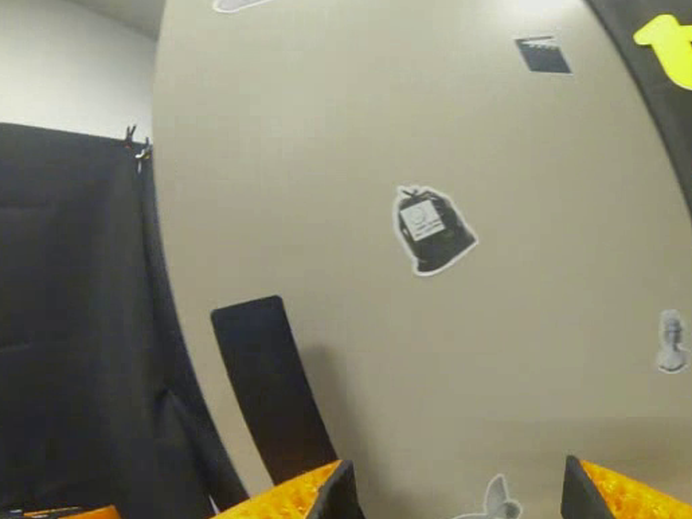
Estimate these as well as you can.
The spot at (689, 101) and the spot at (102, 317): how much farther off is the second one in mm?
Around 290 millimetres
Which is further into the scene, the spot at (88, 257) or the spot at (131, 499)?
The spot at (88, 257)
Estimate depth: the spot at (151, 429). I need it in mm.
Around 894 millimetres
